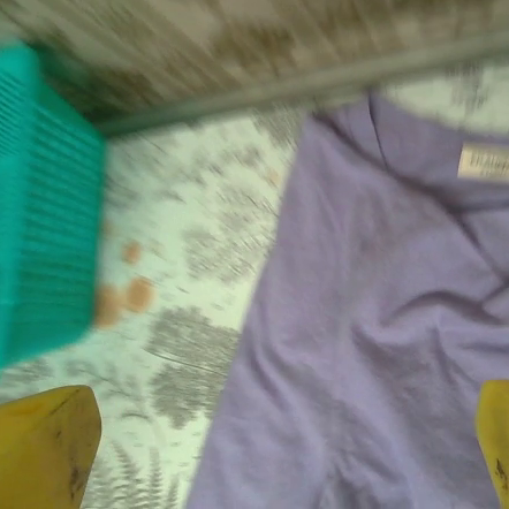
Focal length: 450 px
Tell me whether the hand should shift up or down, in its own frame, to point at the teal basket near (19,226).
down
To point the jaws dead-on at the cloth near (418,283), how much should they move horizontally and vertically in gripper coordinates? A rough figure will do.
right by 8 cm, down by 7 cm
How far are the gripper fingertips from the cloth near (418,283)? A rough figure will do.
around 20 cm
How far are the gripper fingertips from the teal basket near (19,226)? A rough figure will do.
around 28 cm
